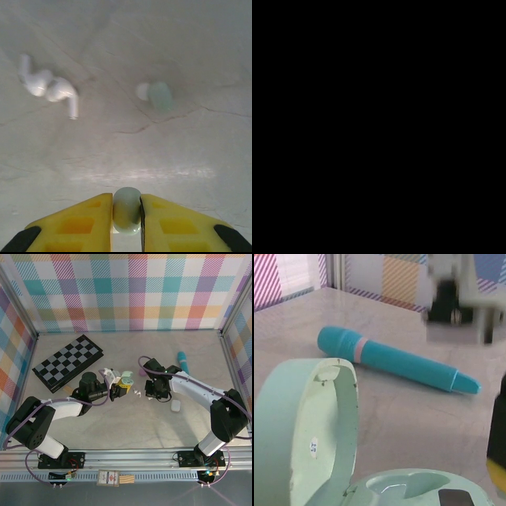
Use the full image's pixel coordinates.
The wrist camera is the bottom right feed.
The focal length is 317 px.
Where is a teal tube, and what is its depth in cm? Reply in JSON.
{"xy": [396, 365], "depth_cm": 42.6}
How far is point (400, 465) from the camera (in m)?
0.32
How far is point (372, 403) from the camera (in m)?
0.39
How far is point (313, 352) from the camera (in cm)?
47.1
